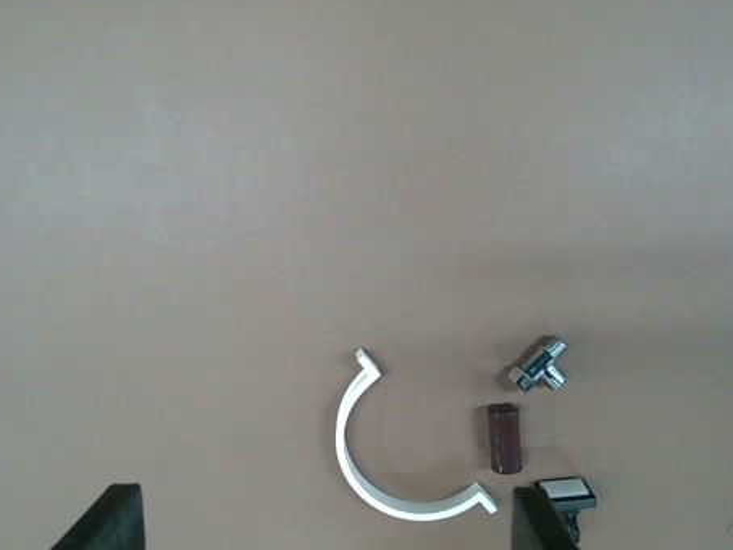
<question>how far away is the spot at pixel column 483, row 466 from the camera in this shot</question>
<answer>As far as I can tell, the spot at pixel column 483, row 466 is 605 millimetres from the camera.</answer>
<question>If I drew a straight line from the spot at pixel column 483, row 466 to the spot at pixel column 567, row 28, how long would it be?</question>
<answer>The Euclidean distance from the spot at pixel column 483, row 466 to the spot at pixel column 567, row 28 measures 416 millimetres.</answer>
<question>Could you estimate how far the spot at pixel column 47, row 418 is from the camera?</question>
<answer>The camera is separated from the spot at pixel column 47, row 418 by 595 millimetres.</answer>
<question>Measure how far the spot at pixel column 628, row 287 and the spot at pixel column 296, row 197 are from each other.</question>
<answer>The Euclidean distance from the spot at pixel column 628, row 287 to the spot at pixel column 296, row 197 measures 323 millimetres.</answer>
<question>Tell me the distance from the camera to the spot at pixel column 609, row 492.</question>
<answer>From where the picture was taken, the spot at pixel column 609, row 492 is about 609 millimetres away.</answer>
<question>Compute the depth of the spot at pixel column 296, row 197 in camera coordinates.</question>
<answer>Seen from the camera, the spot at pixel column 296, row 197 lies at a depth of 575 millimetres.</answer>
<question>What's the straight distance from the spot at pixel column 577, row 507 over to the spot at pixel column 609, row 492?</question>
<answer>distance from the spot at pixel column 577, row 507 to the spot at pixel column 609, row 492 is roughly 51 millimetres</answer>
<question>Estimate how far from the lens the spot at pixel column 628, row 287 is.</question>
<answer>Along the camera's viewing axis, the spot at pixel column 628, row 287 is 588 millimetres out.</answer>
